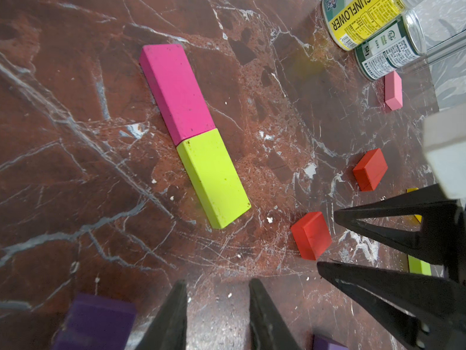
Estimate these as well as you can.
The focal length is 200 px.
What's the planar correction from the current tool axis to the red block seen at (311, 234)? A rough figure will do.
0.08 metres to the right, then 0.03 metres down
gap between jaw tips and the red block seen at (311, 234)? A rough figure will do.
0.11 metres
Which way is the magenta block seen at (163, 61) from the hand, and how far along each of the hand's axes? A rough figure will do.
0.04 metres to the left, then 0.09 metres up, then 0.09 metres forward
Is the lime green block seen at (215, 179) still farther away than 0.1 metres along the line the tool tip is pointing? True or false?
false
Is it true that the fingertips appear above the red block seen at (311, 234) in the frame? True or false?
false
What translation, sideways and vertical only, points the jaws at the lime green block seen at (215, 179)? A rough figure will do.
0.00 metres to the left, then 0.03 metres up
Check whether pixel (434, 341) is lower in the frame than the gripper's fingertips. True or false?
true
